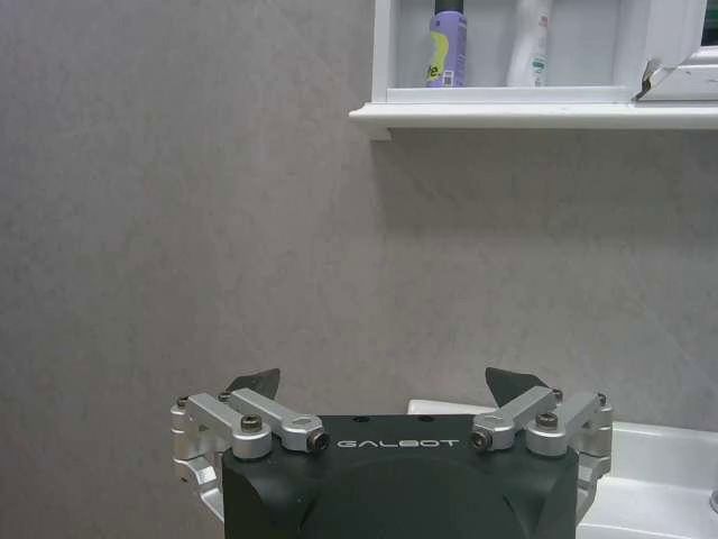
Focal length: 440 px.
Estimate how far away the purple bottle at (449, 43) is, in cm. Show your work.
True size ≈ 4.0 cm
Opposite edges: (432, 43), (466, 44)
Apparent size = sqrt((466 - 432)^2 + (44 - 43)^2) = 34 px
Distance = focal length * true size / apparent size = 440 * 4.0 / 34 = 51.8 cm
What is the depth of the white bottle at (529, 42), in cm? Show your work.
True size ≈ 3.7 cm
Opposite edges: (515, 41), (547, 44)
Apparent size = sqrt((547 - 515)^2 + (44 - 41)^2) = 32 px
Distance = focal length * true size / apparent size = 440 * 3.7 / 32 = 50.9 cm
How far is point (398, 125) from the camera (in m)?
0.495
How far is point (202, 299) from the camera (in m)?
0.684
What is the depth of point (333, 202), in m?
0.621
